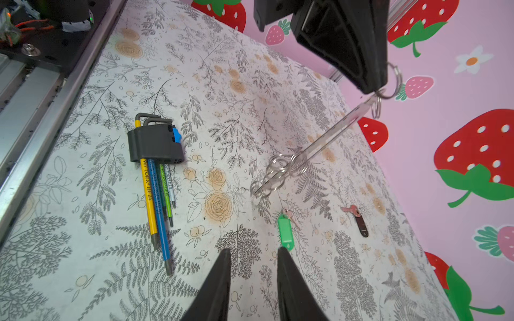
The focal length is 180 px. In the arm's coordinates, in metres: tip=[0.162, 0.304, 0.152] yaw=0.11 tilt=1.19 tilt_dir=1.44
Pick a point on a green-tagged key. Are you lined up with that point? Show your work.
Green-tagged key: at (286, 232)
Going straight down, the gripper lands at: (185, 282)
Offset right in the image ≈ 0.135 m
Offset up in the image ≈ 0.063 m
Image right, in the arm's axes = (cos(yaw), sin(yaw)) = (cos(0.11), sin(0.11)) = (0.994, 0.110)
Image up, in the arm's axes = (-sin(yaw), cos(yaw)) = (-0.110, 0.994)
Move = offset right × image right + offset up × image up = 0.135 × (0.994, 0.110) + 0.063 × (-0.110, 0.994) = (0.127, 0.077) m
Goal = tip + move = (0.162, 0.304) + (0.127, 0.077) = (0.289, 0.381) m
Distance to move = √(0.127² + 0.077²) = 0.149 m
Lined up (within 0.02 m)? 0.149 ≥ 0.02, so no
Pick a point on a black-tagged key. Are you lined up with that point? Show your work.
Black-tagged key: at (361, 223)
Going straight down, the gripper lands at: (185, 282)
Offset right in the image ≈ 0.333 m
Offset up in the image ≈ 0.104 m
Image right, in the arm's axes = (cos(yaw), sin(yaw)) = (cos(0.11), sin(0.11)) = (0.994, 0.110)
Image up, in the arm's axes = (-sin(yaw), cos(yaw)) = (-0.110, 0.994)
Move = offset right × image right + offset up × image up = 0.333 × (0.994, 0.110) + 0.104 × (-0.110, 0.994) = (0.320, 0.140) m
Goal = tip + move = (0.162, 0.304) + (0.320, 0.140) = (0.482, 0.444) m
Distance to move = √(0.320² + 0.140²) = 0.349 m
Lined up (within 0.02 m)? 0.349 ≥ 0.02, so no
